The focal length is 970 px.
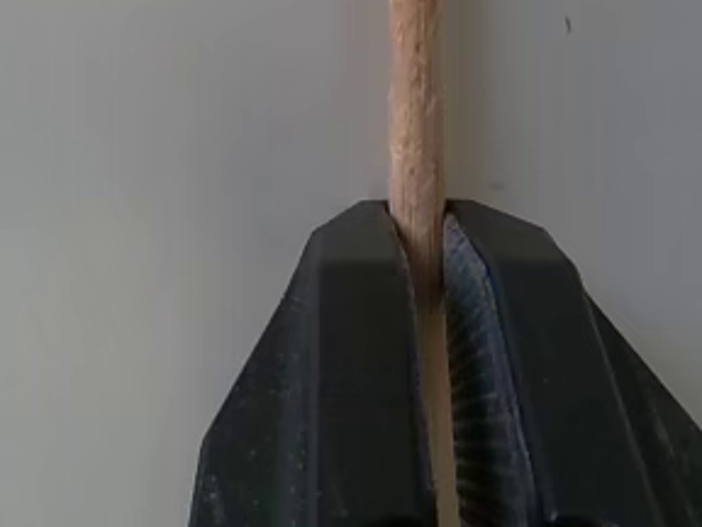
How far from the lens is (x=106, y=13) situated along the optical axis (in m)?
0.097

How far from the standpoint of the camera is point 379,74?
0.334ft

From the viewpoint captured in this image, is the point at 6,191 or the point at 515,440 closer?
the point at 515,440

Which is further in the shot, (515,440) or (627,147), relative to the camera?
(627,147)

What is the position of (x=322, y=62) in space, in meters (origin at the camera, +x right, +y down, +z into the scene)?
(-0.003, -0.021, 0.100)

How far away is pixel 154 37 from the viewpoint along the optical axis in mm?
98

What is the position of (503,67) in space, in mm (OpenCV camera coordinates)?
(16, -21, 103)

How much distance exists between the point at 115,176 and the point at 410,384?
4.7cm

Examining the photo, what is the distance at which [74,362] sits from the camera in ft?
0.345

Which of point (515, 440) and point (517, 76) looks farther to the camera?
point (517, 76)

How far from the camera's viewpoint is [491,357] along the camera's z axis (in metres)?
0.074

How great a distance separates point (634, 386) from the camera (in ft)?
0.236

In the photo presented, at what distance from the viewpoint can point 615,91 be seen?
0.107 meters

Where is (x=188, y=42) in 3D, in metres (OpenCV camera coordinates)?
(-0.017, -0.023, 0.098)

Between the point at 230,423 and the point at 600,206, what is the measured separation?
0.057 metres

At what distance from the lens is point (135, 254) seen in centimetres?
10.3

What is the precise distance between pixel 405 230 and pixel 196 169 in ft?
0.076

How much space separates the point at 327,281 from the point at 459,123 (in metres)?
0.034

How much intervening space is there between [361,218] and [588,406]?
3.5 cm

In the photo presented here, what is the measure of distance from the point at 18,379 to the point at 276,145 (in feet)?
0.124

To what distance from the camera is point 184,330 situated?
0.106 m
